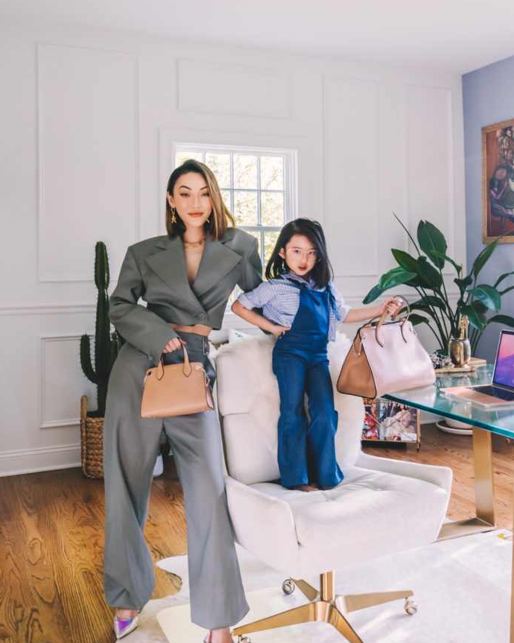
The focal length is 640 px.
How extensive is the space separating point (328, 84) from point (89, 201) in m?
1.97

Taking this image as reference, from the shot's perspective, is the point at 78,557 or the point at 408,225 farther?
the point at 408,225

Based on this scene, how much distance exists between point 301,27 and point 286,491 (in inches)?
125

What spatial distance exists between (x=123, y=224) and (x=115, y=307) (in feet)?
7.24

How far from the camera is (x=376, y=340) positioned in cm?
217

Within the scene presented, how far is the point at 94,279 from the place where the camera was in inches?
155

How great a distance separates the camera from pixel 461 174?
5210 mm

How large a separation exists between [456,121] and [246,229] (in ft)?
6.48

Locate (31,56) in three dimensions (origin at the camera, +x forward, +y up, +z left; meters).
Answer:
(3.99, 1.61, 1.37)

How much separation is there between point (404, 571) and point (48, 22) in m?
3.68

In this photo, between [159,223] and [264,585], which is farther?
[159,223]

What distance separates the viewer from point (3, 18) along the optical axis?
3.89m

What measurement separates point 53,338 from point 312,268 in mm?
2335

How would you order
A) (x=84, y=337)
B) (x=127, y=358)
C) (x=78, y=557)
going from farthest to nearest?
(x=84, y=337) > (x=78, y=557) > (x=127, y=358)

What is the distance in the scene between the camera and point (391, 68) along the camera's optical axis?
16.2 ft

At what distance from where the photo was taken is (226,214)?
2.17m

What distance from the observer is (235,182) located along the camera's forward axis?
183 inches

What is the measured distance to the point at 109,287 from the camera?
13.8 feet

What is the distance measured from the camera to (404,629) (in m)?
2.08

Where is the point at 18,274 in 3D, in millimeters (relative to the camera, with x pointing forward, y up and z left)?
(3981, 286, 1457)

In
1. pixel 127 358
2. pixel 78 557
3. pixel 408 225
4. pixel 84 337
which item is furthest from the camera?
pixel 408 225

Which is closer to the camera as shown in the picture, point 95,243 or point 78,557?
point 78,557

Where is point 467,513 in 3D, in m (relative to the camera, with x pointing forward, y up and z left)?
(3.08, -0.94, -1.03)
